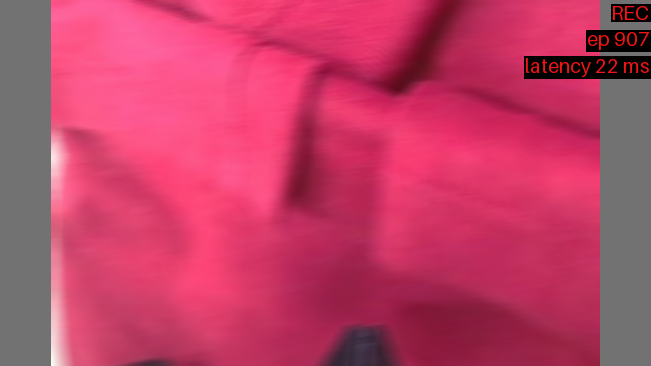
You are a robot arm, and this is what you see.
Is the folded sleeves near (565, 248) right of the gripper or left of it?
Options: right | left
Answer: right
